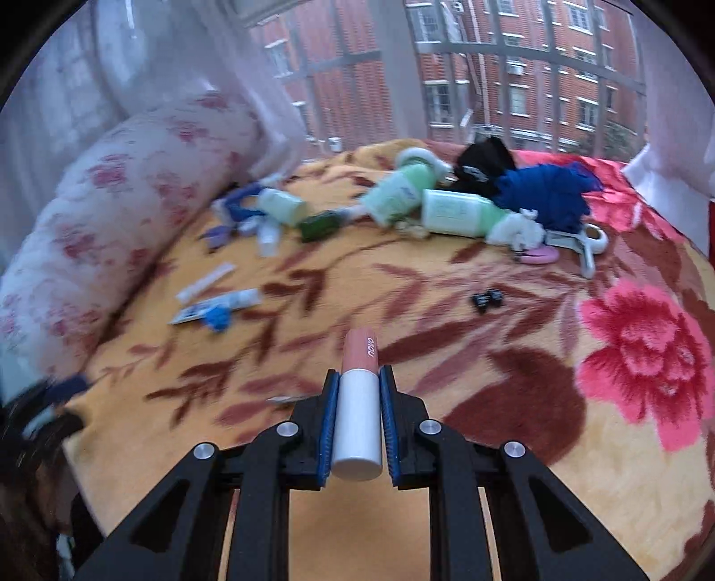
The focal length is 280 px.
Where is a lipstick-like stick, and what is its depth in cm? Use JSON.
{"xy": [358, 420], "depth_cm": 8.8}
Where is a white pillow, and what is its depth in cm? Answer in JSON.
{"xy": [145, 166], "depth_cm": 28.8}
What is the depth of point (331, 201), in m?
0.37
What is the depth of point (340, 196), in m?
0.37
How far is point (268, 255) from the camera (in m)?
0.32
